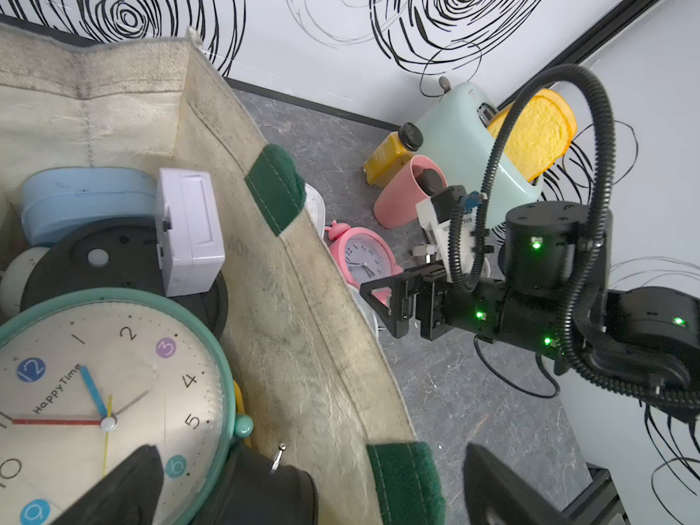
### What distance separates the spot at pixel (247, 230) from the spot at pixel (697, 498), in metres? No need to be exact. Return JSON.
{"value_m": 0.84}

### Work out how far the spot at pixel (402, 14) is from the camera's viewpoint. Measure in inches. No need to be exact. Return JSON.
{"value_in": 22}

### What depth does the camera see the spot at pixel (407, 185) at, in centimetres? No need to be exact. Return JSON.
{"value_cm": 51}

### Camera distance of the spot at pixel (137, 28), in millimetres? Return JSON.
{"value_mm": 424}

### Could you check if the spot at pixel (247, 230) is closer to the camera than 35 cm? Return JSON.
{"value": true}

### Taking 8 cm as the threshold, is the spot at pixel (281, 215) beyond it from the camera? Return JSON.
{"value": true}

